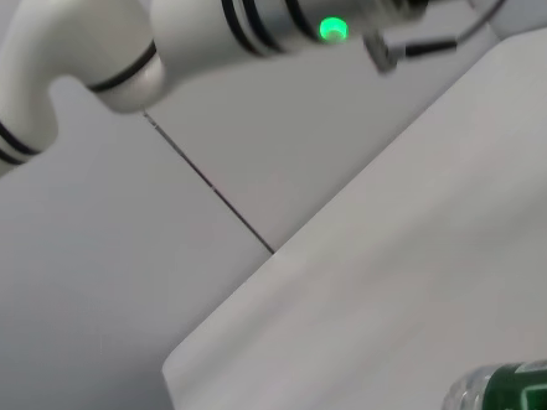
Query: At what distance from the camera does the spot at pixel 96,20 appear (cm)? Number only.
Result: 45.8
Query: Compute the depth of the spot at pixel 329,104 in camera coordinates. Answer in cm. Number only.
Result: 93.2
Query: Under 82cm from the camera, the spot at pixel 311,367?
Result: yep
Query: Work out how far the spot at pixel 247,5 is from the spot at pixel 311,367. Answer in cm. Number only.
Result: 31.0
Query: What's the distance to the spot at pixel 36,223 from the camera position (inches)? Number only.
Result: 33.2
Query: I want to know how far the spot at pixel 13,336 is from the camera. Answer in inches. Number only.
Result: 33.4
